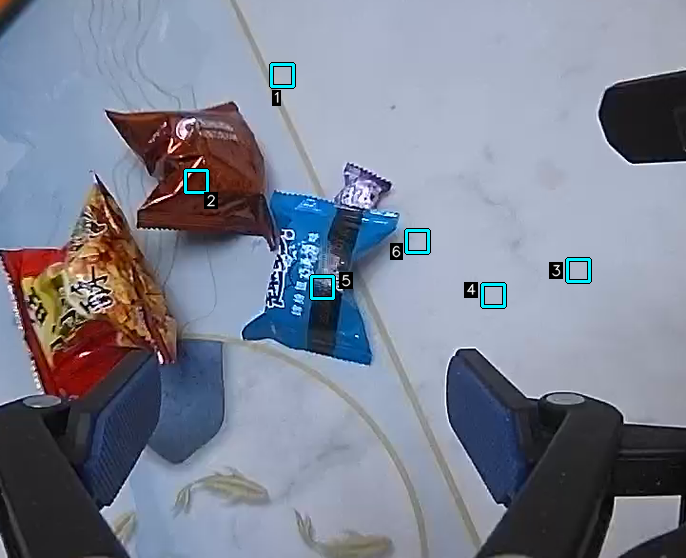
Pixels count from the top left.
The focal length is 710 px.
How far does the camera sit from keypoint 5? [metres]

0.362 m.

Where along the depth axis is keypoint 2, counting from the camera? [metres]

0.365 m.

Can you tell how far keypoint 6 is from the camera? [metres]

0.405 m.

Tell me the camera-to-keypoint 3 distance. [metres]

0.395 m.

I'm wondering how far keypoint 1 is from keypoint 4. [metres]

0.195 m.

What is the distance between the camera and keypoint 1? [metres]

0.448 m.

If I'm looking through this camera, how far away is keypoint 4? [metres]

0.392 m.

